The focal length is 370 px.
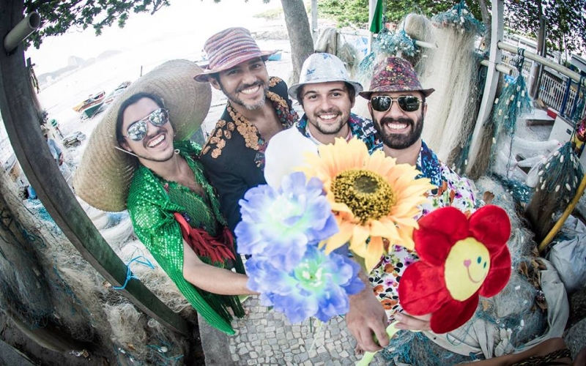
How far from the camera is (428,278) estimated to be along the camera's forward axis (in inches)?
41.5

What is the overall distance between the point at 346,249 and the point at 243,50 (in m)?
1.10

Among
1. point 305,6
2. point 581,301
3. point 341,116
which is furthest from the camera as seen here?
point 581,301

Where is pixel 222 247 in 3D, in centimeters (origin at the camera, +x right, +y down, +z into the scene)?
(-41, 38, 214)

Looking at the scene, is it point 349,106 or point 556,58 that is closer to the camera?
point 349,106

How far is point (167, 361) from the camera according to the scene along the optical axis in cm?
281

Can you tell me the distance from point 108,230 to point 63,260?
1149 millimetres

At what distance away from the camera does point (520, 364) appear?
1706mm

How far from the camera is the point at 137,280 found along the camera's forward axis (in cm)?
249

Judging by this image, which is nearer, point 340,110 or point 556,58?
point 340,110

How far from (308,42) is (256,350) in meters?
2.31

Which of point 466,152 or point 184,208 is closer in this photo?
point 184,208

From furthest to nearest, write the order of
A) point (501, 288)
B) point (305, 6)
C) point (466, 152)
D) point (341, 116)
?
point (466, 152)
point (305, 6)
point (341, 116)
point (501, 288)

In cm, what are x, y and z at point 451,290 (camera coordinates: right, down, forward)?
(45, 31, 105)

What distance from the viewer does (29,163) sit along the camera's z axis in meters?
1.67

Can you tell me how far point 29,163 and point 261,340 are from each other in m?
2.11

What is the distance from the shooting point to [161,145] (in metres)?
1.74

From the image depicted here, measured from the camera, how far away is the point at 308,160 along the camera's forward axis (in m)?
1.01

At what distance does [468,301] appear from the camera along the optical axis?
1126mm

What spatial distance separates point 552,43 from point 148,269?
11.5 feet

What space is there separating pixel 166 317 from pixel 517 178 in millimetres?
3516

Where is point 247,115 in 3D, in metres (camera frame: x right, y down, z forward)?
(-0.22, -0.33, 1.82)

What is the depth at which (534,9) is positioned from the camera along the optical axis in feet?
8.39
